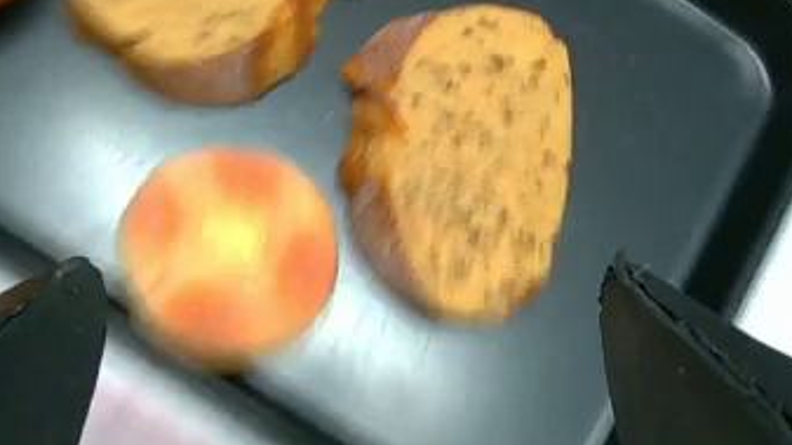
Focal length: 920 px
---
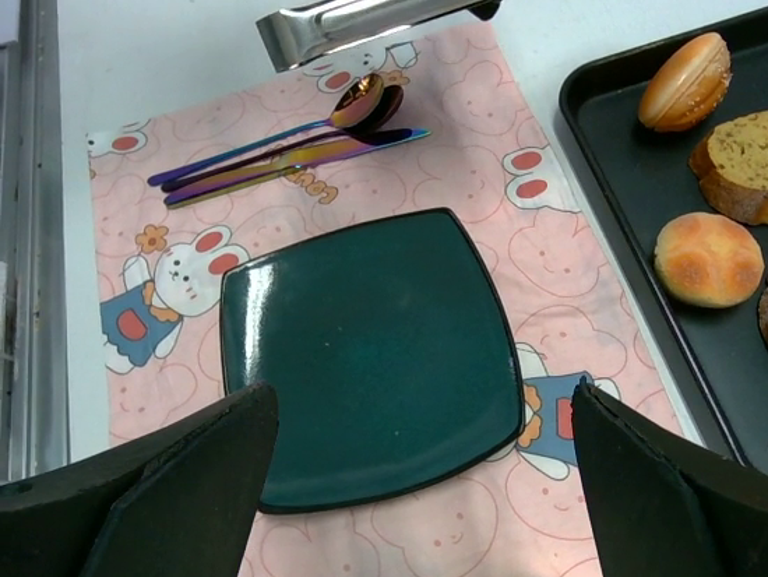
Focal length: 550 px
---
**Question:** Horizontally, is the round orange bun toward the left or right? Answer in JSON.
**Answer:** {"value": "right"}

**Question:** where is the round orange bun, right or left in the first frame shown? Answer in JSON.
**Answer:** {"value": "left"}

